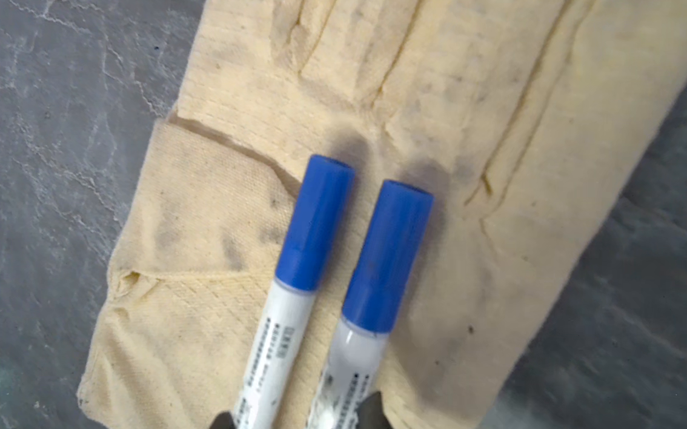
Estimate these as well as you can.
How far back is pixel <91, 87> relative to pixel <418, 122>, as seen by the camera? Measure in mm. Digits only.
69
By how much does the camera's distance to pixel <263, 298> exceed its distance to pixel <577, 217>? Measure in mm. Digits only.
41
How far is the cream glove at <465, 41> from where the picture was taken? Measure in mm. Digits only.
98
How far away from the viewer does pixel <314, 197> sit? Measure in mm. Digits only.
109
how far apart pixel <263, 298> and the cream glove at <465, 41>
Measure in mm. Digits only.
92
